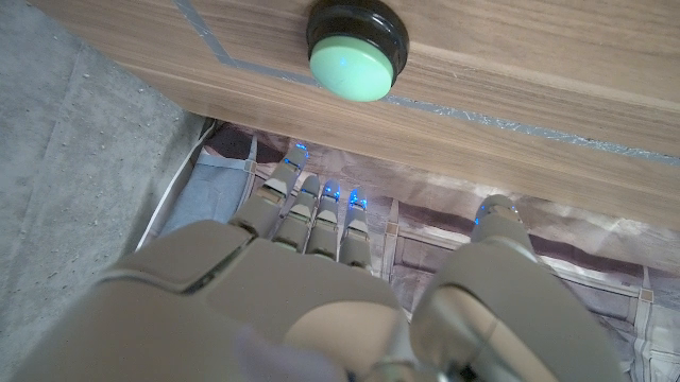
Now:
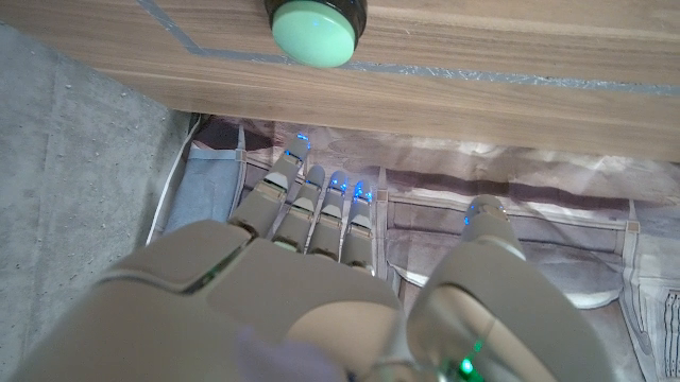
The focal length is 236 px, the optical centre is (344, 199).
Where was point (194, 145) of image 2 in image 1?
[205, 151]
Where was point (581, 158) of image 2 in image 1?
[598, 218]
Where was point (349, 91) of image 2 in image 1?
[375, 121]
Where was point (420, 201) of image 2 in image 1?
[431, 240]
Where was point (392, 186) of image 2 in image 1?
[403, 220]
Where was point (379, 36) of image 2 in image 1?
[424, 75]
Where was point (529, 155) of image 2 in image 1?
[545, 207]
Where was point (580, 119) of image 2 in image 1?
[608, 181]
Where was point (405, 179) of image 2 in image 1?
[417, 215]
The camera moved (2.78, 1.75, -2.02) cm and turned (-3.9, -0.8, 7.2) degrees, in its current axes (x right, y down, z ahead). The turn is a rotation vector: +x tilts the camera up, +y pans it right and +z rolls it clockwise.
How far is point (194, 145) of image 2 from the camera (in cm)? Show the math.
In image 1: (205, 151)
Lens distortion: small
Without the rotation = (205, 151) rotated by (3.9, 0.8, -7.2) degrees = (202, 152)
Parallax in x = 202 − 194 = 8 px, too small to triangulate
Depth by eye ≈ 52.0 cm
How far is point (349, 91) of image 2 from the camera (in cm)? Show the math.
In image 1: (375, 121)
Lens distortion: small, but non-square pixels can throw off triangulation
Depth by eye ≈ 35.9 cm
